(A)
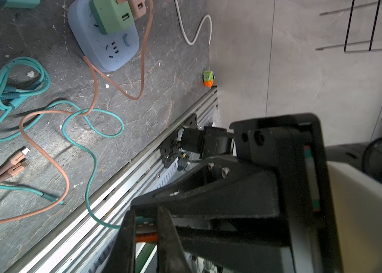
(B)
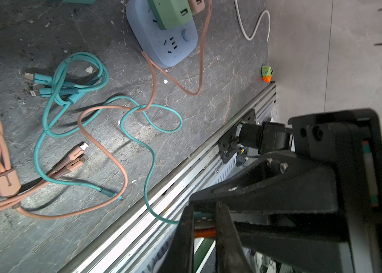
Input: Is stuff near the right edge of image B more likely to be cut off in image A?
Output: No
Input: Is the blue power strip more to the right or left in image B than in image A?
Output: Right
